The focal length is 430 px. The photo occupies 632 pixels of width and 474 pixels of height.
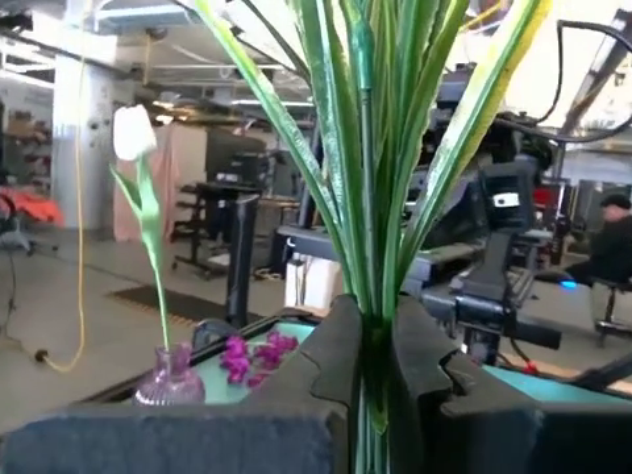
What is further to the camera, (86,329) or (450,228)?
(86,329)

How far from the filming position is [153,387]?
35.0 cm

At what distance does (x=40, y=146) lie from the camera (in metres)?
5.095

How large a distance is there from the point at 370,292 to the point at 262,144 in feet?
14.653

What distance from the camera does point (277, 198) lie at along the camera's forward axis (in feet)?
15.107

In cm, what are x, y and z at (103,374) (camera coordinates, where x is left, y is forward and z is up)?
(112.7, 226.3, -73.0)

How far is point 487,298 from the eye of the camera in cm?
64.7

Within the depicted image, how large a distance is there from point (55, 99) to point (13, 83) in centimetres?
42.3

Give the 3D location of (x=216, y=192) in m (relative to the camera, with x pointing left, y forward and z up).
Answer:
(0.991, 4.287, 0.440)

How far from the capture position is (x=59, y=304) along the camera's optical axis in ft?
10.360

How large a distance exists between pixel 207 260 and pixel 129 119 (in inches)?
174.28

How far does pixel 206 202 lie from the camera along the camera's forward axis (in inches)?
176.08

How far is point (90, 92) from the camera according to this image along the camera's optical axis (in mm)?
5341

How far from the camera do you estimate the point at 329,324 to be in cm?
8.7

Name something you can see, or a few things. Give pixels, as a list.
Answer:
- seated person (618, 244)

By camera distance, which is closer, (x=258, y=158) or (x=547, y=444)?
(x=547, y=444)

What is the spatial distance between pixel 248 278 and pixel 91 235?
381.1 cm

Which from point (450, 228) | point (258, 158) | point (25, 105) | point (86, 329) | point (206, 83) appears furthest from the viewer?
point (206, 83)
